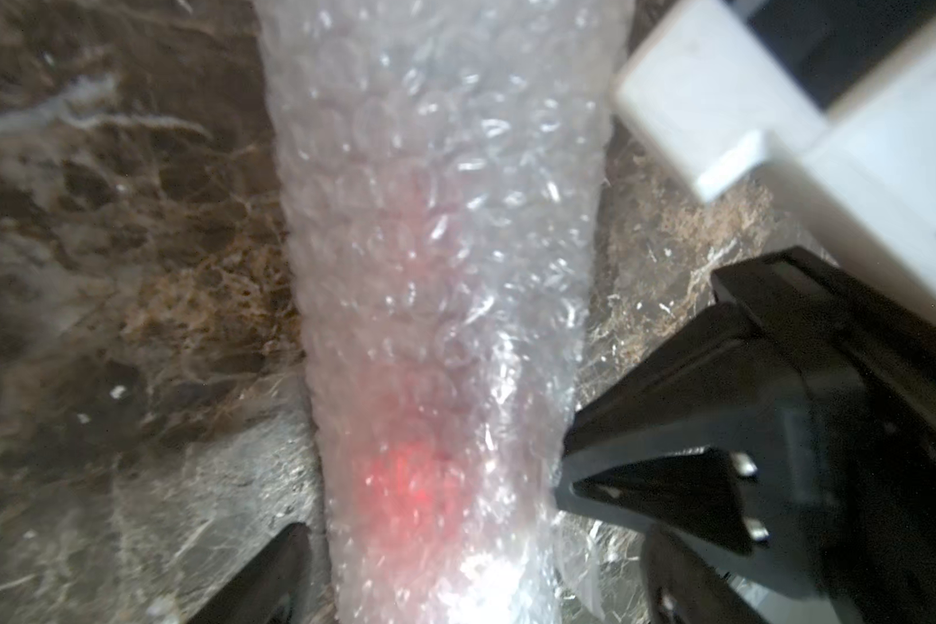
### For pointing straight at the bubble wrap @ [436, 88], is the needed shift up or down in the camera frame?
Up, as the camera sees it.

### teleop check: sideways distance from claw to the bubble wrap @ [436, 88]? Report lengths in centimeters.
Approximately 0.8 centimeters to the left.

### how far do I still have to push forward to be even with the bubble wrap @ [436, 88]
Report lengths in centimeters.
Estimated 2.5 centimeters.

